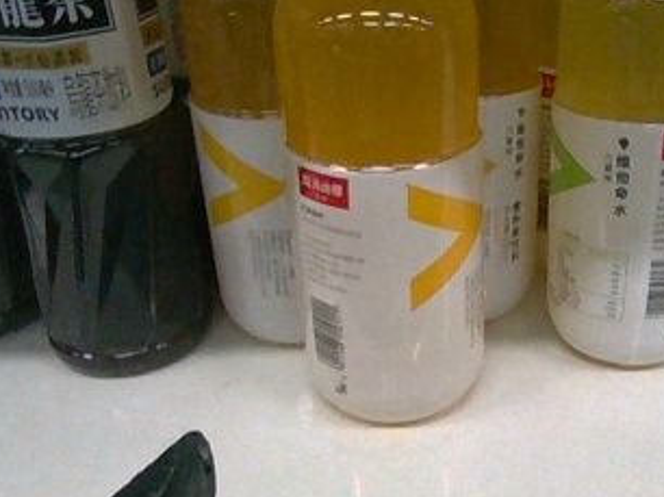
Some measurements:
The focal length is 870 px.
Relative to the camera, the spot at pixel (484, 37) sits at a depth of 0.299m.
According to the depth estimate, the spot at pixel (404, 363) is 0.294m from the camera.
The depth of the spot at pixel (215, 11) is 0.300m.
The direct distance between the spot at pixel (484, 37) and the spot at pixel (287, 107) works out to 0.076m.
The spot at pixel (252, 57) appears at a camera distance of 0.302m.
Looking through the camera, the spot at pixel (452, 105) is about 0.261m away.
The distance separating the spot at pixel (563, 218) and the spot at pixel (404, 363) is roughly 0.081m.
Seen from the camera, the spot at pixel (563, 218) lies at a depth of 0.312m.
